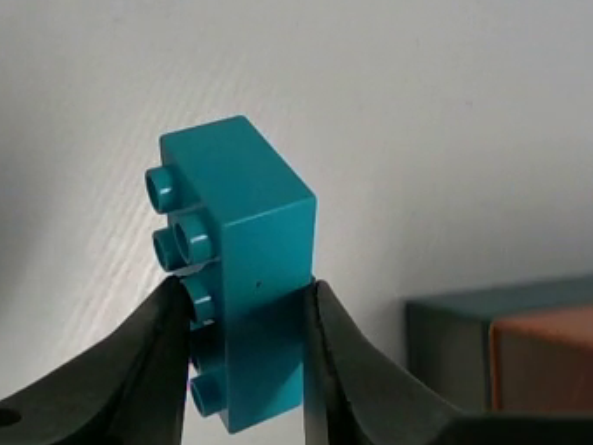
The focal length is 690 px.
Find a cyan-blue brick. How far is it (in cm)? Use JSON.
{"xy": [241, 248], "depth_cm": 12.6}
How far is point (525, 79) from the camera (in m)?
0.440
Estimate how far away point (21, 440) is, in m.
0.064
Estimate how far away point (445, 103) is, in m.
0.419
